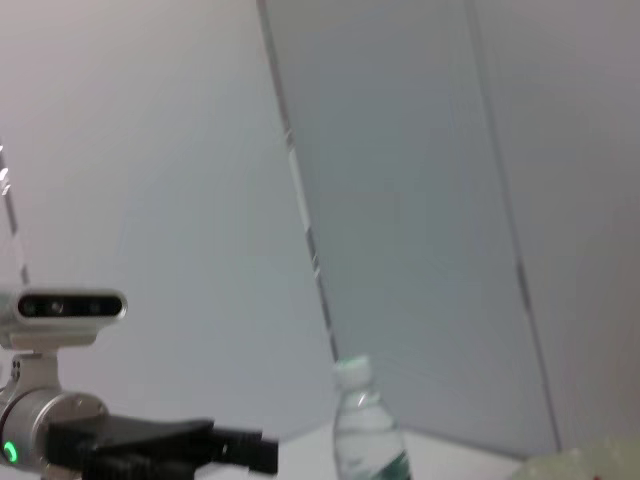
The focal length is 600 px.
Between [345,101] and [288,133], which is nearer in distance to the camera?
[345,101]

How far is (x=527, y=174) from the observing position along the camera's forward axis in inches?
22.81

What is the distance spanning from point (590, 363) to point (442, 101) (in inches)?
11.93

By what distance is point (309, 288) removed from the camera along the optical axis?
0.955 m

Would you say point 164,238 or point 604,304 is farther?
point 164,238

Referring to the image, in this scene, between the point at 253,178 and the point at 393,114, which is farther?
the point at 253,178

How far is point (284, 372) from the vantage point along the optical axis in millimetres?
927

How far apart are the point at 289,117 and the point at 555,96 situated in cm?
47.7

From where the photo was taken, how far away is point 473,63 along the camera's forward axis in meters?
0.607

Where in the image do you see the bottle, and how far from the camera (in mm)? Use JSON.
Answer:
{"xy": [370, 430], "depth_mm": 486}

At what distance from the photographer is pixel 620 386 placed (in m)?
0.545

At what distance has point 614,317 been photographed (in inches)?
21.10

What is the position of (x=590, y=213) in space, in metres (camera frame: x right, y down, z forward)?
(0.230, -0.024, 0.533)

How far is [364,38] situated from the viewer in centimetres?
74.3

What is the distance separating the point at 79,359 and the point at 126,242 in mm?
165

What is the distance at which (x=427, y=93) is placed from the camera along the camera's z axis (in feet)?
2.197

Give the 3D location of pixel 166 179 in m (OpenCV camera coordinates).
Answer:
(-0.228, -0.088, 0.865)

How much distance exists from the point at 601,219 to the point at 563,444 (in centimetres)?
24.0
